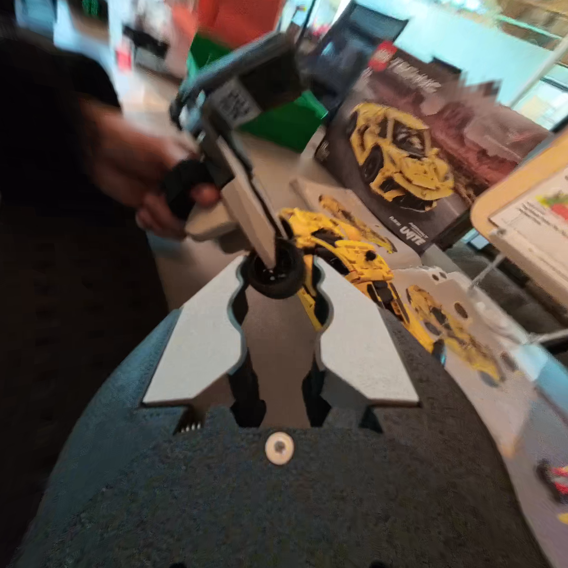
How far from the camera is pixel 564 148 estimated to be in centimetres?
36.3

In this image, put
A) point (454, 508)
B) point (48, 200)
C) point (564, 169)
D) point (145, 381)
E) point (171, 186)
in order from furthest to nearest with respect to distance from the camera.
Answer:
point (564, 169), point (48, 200), point (171, 186), point (145, 381), point (454, 508)

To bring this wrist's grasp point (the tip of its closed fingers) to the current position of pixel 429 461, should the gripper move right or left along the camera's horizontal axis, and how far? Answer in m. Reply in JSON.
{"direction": "right", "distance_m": 0.032}

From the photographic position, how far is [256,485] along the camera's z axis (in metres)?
0.044

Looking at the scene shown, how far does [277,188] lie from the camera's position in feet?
1.484

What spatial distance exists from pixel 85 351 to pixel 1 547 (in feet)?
0.273

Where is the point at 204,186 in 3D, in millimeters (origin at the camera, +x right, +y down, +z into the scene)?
(-57, -69, 169)

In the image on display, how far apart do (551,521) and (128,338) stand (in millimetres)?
427

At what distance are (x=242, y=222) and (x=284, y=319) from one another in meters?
0.132

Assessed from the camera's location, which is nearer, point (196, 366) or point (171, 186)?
point (196, 366)

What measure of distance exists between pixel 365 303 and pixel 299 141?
24.84 inches

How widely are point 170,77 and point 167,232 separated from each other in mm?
556

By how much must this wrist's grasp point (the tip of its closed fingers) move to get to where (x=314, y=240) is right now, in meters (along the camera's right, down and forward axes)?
(0.038, -0.038, 0.141)

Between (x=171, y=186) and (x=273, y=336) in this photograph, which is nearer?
(x=171, y=186)

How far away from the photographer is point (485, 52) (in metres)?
3.234

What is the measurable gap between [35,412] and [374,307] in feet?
0.567

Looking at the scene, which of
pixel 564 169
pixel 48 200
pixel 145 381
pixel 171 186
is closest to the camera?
pixel 145 381

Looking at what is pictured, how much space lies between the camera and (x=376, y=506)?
4.2cm

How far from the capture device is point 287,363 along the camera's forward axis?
229mm

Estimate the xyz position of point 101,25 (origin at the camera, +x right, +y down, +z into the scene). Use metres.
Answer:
(-0.446, -0.634, 0.584)

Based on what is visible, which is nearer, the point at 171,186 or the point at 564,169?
the point at 171,186

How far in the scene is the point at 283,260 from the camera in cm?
16.9

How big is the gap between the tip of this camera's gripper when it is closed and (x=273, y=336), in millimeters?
113

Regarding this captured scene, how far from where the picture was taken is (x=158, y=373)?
0.228ft

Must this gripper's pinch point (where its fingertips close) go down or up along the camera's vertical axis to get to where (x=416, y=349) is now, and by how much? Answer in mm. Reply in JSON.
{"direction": "down", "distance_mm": 36}

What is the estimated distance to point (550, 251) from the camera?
35.0 centimetres

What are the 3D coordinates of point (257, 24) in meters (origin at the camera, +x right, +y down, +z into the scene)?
(-0.093, -0.925, 0.848)
